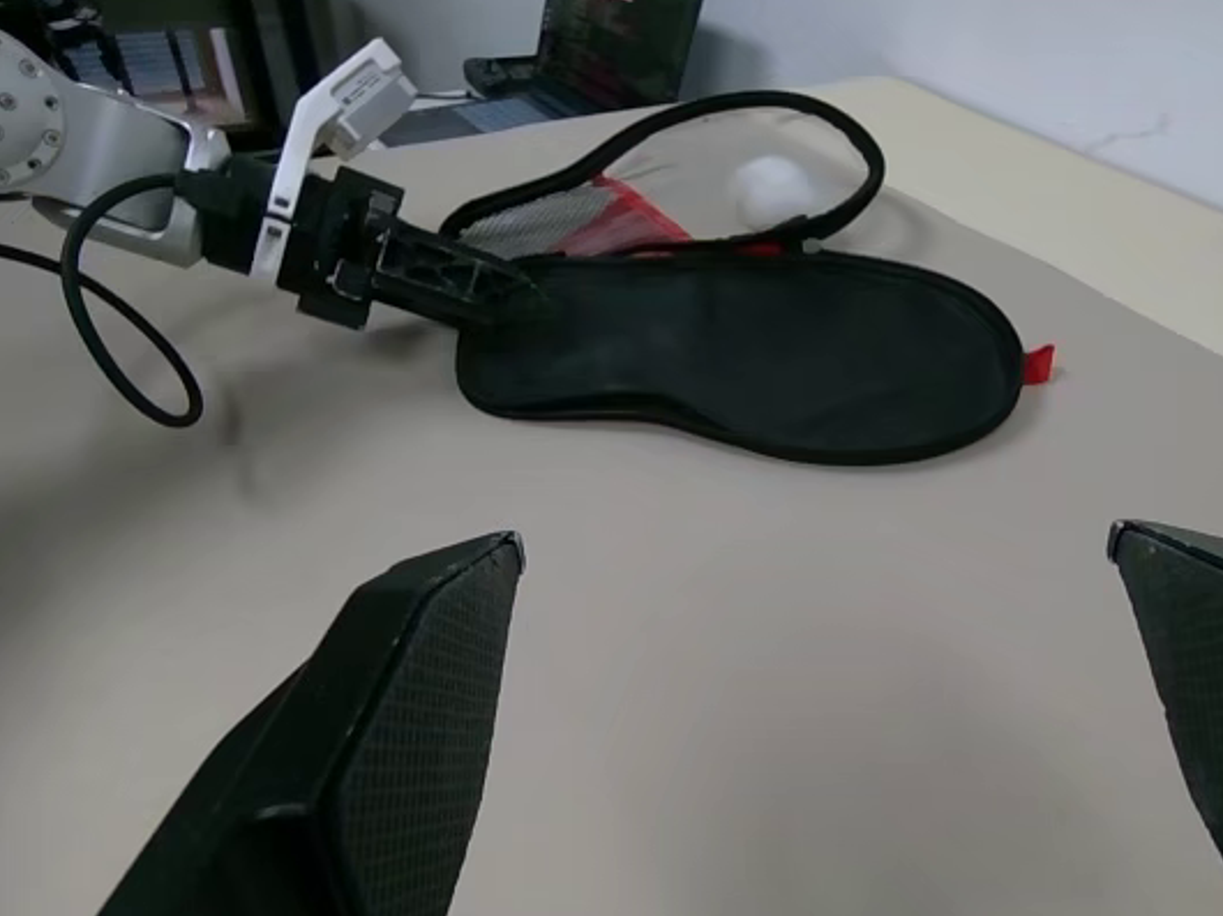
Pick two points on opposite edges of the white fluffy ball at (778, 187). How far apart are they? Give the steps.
True size ≈ 4.6 cm
Edges: (736, 202), (809, 178)
Size in the image = √((809 − 736)² + (202 − 178)²) = 77 px
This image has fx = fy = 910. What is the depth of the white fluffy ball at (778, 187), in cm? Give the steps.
Distance from the camera = focal length × true size / size in the image = 910 × 4.6 / 77 = 54.4 cm
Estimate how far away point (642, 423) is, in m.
0.412
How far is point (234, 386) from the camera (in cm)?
41.1
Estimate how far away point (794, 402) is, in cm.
40.6
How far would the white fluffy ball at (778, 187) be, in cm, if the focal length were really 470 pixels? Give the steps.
Distance from the camera = focal length × true size / size in the image = 470 × 4.6 / 77 = 28.1 cm
